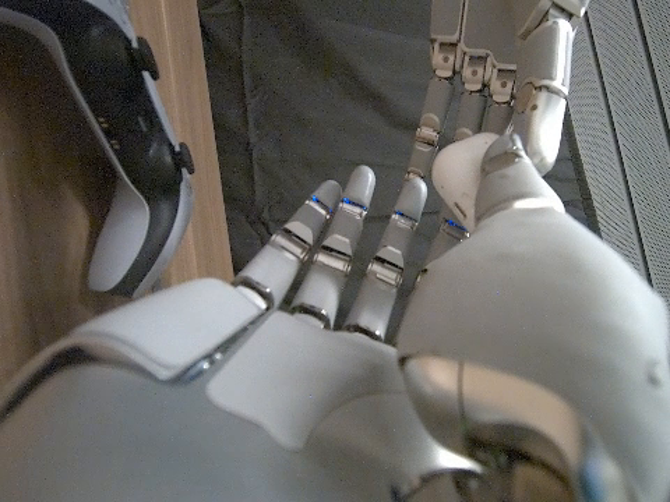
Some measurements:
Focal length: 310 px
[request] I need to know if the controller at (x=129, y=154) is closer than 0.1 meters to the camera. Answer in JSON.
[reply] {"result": false}
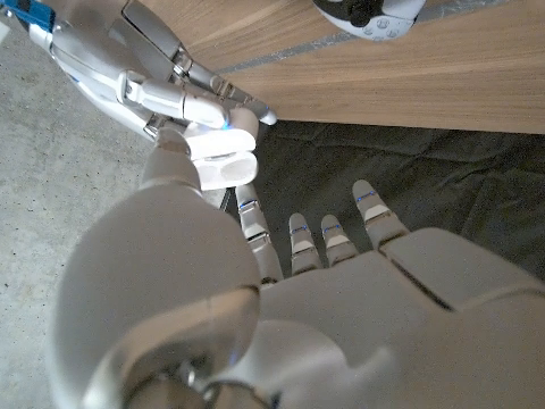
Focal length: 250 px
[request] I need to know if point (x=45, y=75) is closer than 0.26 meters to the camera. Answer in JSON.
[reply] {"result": false}
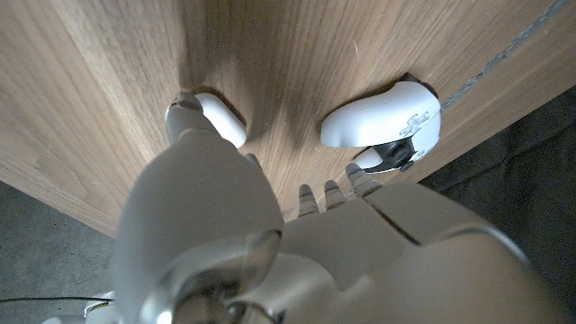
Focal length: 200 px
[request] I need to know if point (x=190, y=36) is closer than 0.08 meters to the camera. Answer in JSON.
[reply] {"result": false}
